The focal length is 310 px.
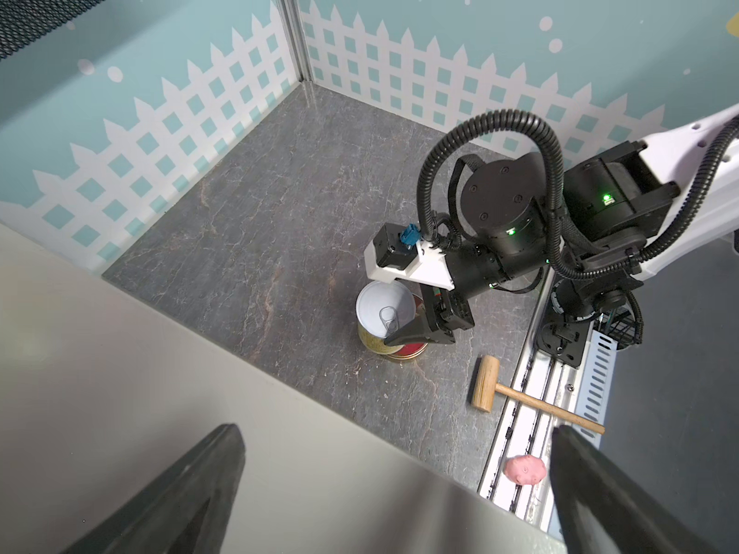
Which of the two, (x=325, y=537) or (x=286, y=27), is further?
(x=286, y=27)

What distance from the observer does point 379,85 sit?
2.474 ft

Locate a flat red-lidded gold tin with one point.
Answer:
(407, 353)

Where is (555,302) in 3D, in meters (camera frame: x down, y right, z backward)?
(0.038, 0.309, -0.490)

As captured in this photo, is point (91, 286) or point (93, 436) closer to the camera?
point (93, 436)

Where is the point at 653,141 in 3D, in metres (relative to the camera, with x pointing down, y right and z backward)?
(-0.106, 0.239, -0.238)

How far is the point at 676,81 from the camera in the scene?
1.452 feet

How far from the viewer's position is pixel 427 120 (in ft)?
2.474

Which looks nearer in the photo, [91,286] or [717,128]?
[91,286]

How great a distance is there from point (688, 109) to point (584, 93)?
0.514 ft

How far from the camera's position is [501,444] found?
0.426 meters

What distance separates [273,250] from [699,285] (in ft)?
2.482

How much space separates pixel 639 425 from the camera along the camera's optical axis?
0.417m

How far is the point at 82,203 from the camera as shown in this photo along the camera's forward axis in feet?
1.852

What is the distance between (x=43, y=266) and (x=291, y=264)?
0.402m

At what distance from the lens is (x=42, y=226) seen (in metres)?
0.533

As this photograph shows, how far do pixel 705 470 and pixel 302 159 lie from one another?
0.826m

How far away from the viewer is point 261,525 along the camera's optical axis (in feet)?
0.392
